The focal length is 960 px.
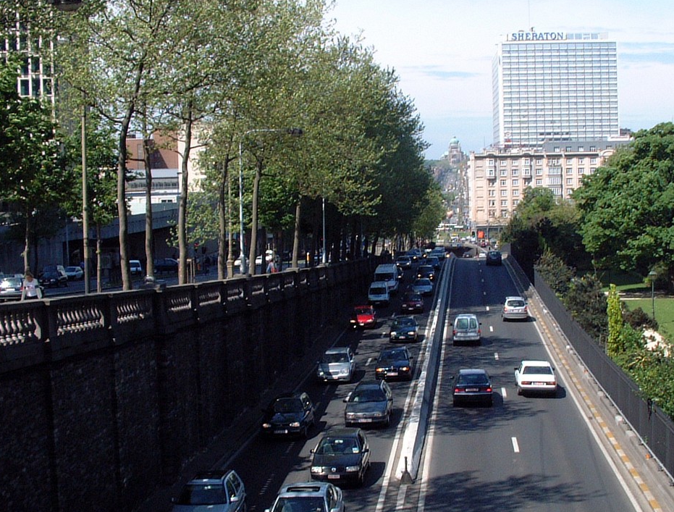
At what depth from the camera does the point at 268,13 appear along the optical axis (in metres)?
43.8

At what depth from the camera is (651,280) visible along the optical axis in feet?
230

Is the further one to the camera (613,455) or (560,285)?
(560,285)

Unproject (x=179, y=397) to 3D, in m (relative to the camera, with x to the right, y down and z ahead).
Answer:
(-4.64, 4.14, 28.55)

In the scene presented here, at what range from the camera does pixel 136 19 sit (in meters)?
30.2

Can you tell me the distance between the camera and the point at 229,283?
3586cm

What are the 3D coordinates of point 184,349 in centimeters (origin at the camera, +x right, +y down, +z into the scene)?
(-466, 284, 2952)

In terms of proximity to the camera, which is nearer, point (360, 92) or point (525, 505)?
point (525, 505)

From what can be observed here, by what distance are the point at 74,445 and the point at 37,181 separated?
31.7 m

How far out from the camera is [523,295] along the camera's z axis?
7886 cm

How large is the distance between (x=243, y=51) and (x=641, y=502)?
18.9m

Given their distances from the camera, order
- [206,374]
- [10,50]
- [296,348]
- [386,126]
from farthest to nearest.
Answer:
[386,126], [296,348], [206,374], [10,50]

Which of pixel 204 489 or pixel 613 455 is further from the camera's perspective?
pixel 613 455

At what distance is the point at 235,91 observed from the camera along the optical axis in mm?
33803

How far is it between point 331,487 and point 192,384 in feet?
27.8

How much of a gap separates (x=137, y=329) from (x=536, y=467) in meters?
12.2

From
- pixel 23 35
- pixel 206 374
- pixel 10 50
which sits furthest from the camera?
pixel 206 374

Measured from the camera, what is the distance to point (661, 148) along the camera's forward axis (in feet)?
260

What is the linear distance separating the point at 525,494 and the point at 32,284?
17867 millimetres

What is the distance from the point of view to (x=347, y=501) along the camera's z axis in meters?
25.7

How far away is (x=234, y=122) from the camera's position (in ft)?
130

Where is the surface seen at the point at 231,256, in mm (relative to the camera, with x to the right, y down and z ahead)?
(-6108, -8, 55682)

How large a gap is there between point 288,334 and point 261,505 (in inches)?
867
